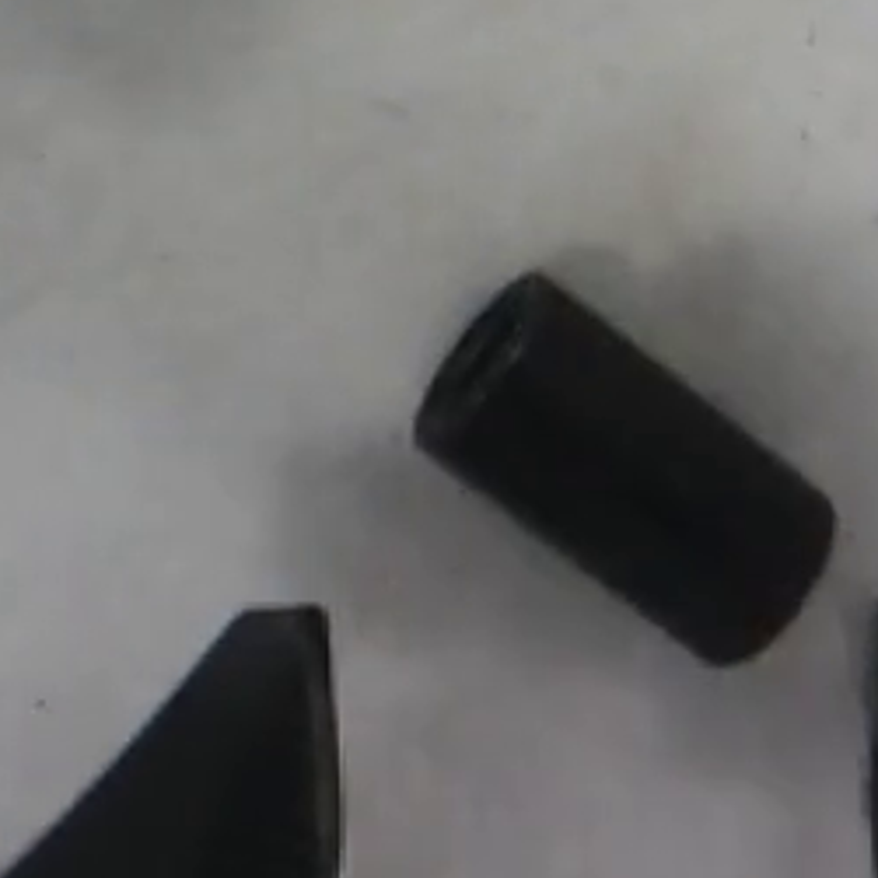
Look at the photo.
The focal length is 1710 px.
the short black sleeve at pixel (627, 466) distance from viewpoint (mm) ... 151
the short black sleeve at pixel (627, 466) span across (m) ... 0.019
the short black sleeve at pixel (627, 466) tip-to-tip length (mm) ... 40
